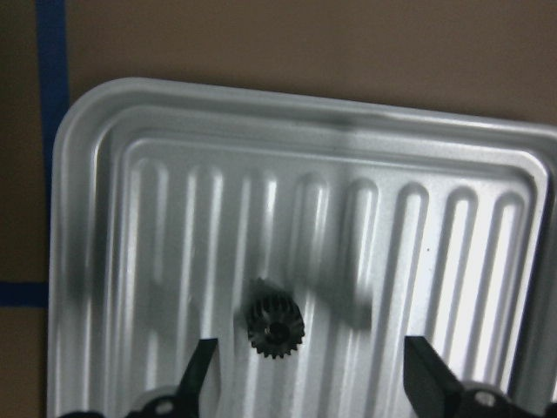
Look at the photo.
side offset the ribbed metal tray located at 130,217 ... 7 cm to the left
